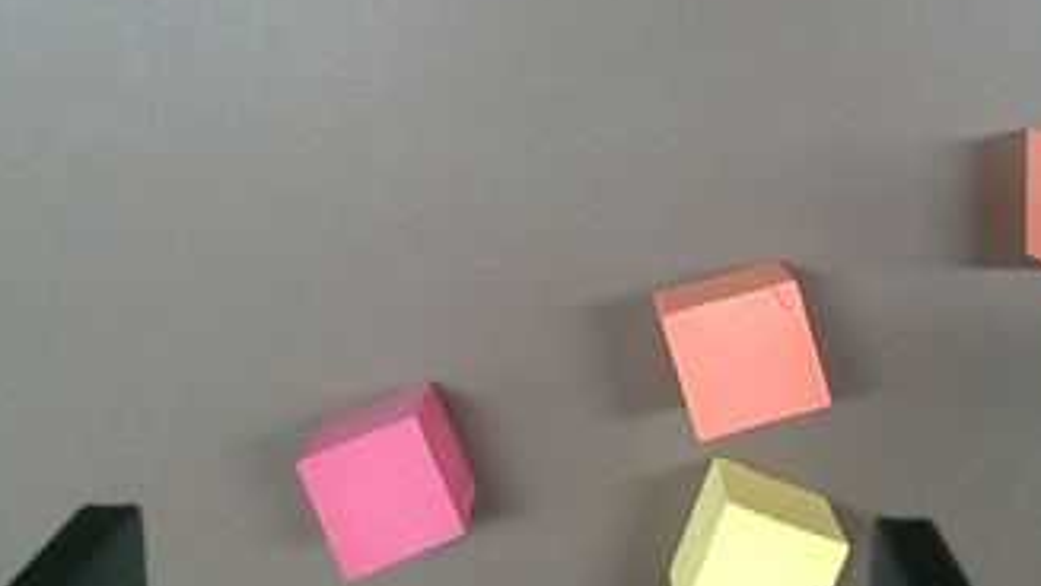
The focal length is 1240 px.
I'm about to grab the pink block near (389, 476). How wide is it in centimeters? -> 6.9
